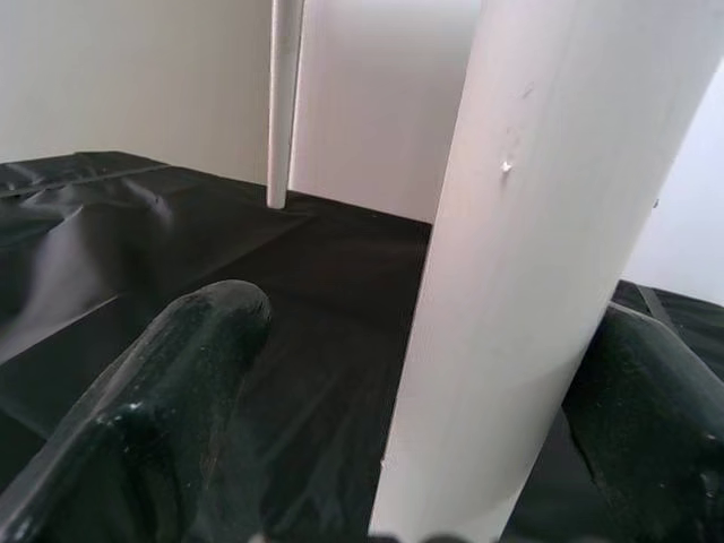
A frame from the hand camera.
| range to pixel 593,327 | 7.3 cm. |
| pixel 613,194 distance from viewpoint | 6.2 cm. |
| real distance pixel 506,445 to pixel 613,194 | 4.5 cm. |
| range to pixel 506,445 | 7.9 cm. |
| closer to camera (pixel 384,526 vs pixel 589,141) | Pixel 589,141. |
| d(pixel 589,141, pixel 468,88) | 1.9 cm. |
